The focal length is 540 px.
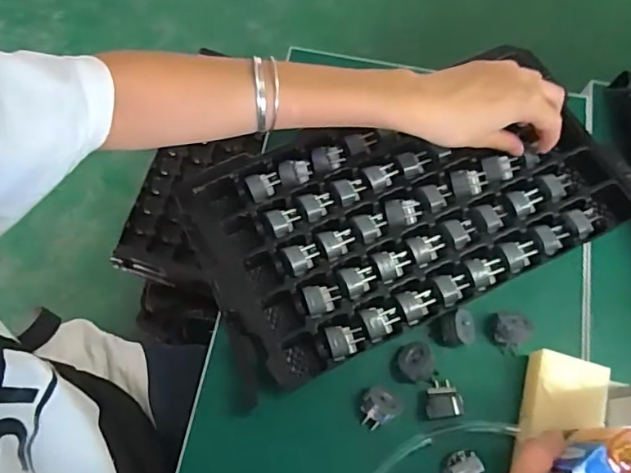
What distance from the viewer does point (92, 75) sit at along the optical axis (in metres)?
0.334

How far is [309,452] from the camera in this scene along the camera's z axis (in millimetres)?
423

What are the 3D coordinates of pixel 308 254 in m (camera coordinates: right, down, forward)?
(-0.006, 0.015, 0.458)

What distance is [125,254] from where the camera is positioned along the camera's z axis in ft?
2.418

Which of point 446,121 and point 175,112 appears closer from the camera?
point 175,112

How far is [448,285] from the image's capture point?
455 millimetres

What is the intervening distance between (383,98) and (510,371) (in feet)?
0.781

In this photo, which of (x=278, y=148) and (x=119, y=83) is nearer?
(x=119, y=83)

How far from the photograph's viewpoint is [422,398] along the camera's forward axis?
1.434ft

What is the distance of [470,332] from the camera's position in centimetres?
44.5

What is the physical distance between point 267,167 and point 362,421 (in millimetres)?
227

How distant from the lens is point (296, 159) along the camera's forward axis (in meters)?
0.491

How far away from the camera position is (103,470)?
0.348 m

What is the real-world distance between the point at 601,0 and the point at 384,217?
1.653 metres

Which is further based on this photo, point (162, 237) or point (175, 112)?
point (162, 237)

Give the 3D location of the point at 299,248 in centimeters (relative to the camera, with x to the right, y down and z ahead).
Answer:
(-1.3, 1.0, 45.7)

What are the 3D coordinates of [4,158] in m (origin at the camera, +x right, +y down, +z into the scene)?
(-0.173, -0.044, 0.291)

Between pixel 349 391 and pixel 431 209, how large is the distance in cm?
17.0

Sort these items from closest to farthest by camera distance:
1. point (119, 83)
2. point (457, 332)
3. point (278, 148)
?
point (119, 83) → point (457, 332) → point (278, 148)

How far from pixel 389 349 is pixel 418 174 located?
155mm

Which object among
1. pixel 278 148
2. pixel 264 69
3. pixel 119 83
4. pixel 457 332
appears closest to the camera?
pixel 119 83

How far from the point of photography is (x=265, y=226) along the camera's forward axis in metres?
0.467

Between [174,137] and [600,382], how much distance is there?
36.3 cm
